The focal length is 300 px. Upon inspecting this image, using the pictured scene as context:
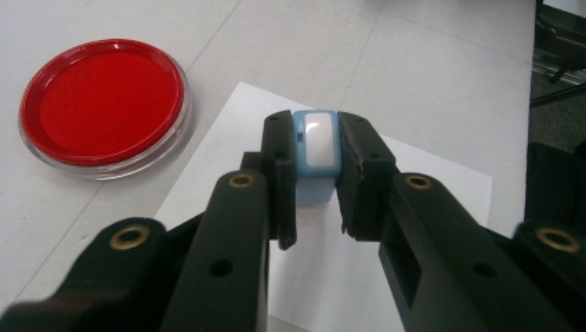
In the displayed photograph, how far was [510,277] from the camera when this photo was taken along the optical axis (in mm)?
51

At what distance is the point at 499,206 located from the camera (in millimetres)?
156

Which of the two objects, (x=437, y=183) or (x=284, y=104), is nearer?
(x=437, y=183)

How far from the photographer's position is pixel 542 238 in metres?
0.06

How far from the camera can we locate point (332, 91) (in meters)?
0.18

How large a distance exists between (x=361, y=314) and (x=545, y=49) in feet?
2.64

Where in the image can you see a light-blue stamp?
(315, 147)

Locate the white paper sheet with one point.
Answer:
(451,187)

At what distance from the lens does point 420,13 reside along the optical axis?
0.704ft

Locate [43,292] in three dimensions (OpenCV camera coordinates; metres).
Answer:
(-0.103, 0.052, 0.123)

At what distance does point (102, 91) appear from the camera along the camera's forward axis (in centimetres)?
15.2

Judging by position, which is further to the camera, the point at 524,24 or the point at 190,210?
the point at 524,24

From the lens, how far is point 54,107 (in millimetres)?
146

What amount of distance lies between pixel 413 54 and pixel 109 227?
19.8cm

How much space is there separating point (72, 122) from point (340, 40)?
0.525 ft

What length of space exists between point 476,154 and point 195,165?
15.4 centimetres

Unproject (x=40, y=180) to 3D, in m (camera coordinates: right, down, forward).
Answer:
(-0.122, 0.007, 0.144)

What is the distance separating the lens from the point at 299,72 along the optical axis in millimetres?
183

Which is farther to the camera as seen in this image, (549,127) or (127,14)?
(549,127)
